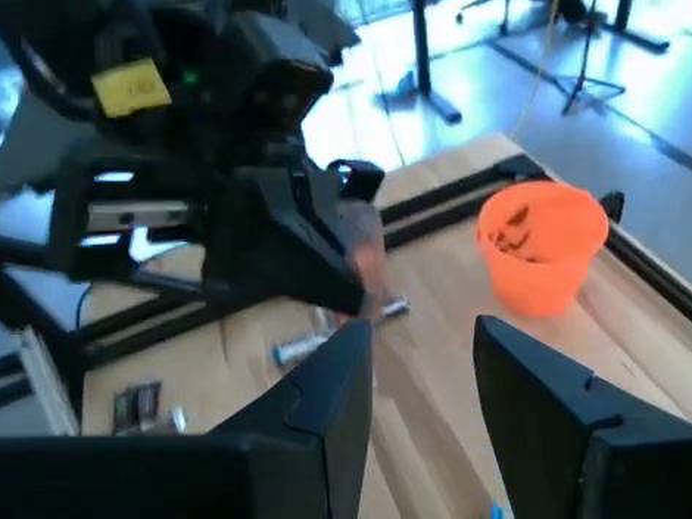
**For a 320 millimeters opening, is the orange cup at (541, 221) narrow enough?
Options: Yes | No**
Yes

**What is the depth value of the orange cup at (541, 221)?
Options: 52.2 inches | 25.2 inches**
25.2 inches

